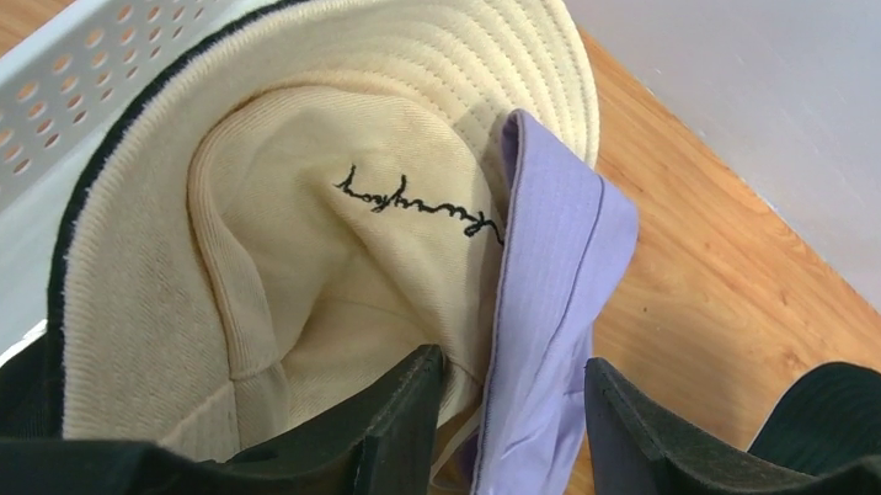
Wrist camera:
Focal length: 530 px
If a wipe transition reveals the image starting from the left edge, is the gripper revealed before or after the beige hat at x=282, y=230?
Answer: after
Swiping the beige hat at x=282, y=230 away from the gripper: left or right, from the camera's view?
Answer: left
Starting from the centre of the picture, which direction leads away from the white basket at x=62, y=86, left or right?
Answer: right
